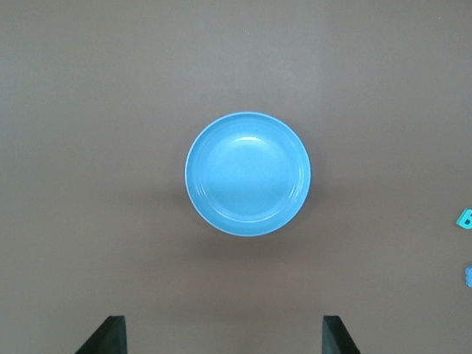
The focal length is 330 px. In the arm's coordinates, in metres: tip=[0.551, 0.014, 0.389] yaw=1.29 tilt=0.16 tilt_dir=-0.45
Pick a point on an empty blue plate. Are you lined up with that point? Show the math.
Empty blue plate: pixel (248, 173)
Going straight down, the gripper lands at: (246, 175)
Error right in the picture ≈ 0.003 m
Error up in the picture ≈ 0.004 m
Picture right, in the arm's axes = (cos(yaw), sin(yaw)) = (cos(1.29), sin(1.29)) = (0.277, 0.961)
Picture up, in the arm's axes = (-sin(yaw), cos(yaw)) = (-0.961, 0.277)
Move = error right × picture right + error up × picture up = 0.003 × (0.277, 0.961) + 0.004 × (-0.961, 0.277) = (-0.003, 0.004) m
Target = tip + move = (0.551, 0.014) + (-0.003, 0.004) = (0.548, 0.018) m
Distance to move = √((-0.003)² + 0.004²) = 0.005 m
Lined up (within 0.02 m)? 0.005 < 0.02, so yes
